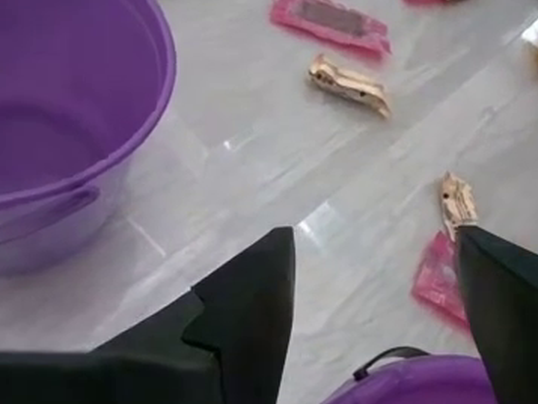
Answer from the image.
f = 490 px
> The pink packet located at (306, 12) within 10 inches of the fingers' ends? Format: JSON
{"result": false}
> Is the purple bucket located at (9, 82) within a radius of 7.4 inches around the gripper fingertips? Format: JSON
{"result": false}
